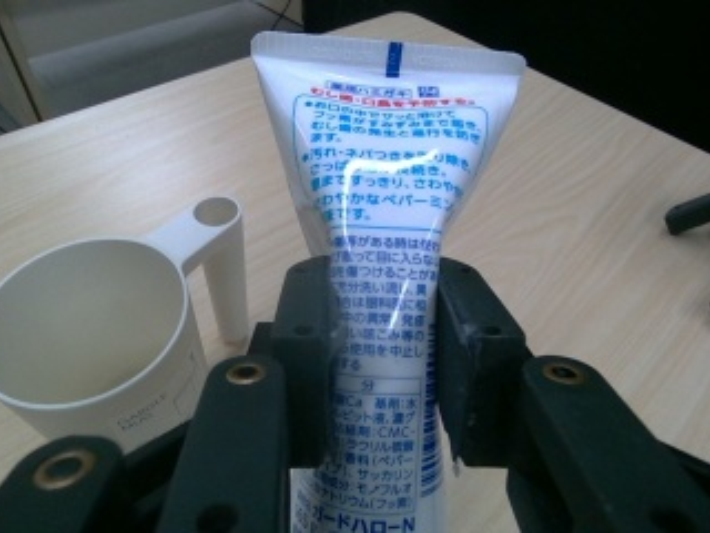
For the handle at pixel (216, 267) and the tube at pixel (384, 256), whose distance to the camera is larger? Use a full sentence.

Depth comparison of the handle at pixel (216, 267) and the tube at pixel (384, 256): the farther is the handle.

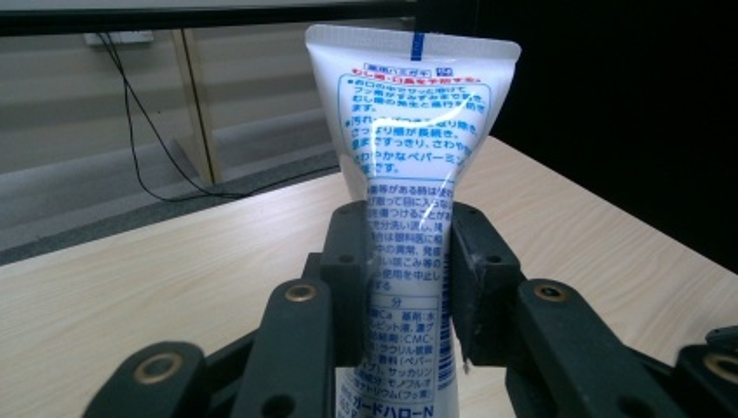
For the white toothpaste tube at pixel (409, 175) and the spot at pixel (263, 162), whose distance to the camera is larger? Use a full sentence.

Depth comparison of the white toothpaste tube at pixel (409, 175) and the spot at pixel (263, 162): the farther is the spot at pixel (263, 162).

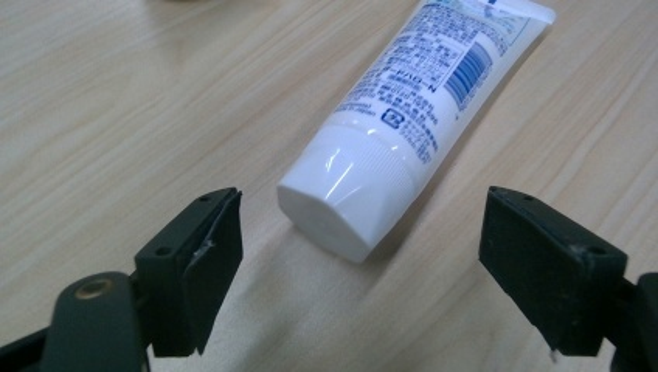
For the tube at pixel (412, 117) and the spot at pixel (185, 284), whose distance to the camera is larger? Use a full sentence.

Depth comparison of the tube at pixel (412, 117) and the spot at pixel (185, 284): the farther is the tube at pixel (412, 117).

